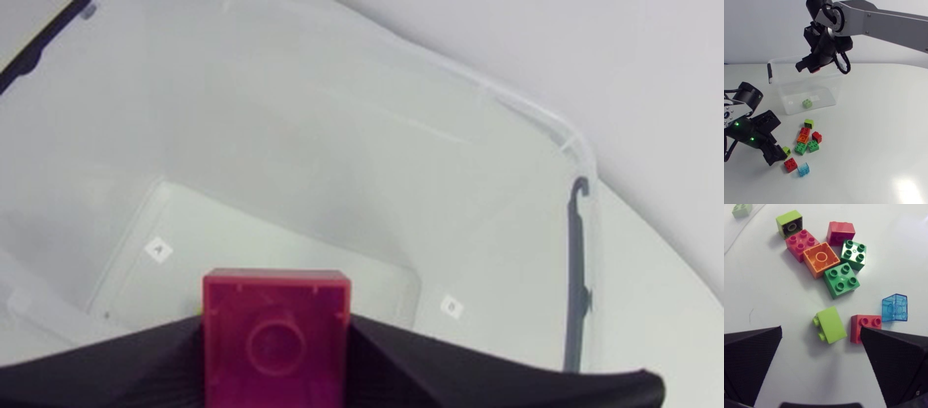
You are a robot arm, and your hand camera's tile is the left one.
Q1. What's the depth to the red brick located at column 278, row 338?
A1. ~0.091 m

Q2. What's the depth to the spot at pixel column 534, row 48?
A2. ~0.453 m

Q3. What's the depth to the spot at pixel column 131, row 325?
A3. ~0.271 m

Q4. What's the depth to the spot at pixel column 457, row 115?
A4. ~0.239 m

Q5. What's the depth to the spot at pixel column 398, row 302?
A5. ~0.341 m

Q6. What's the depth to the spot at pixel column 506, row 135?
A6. ~0.240 m

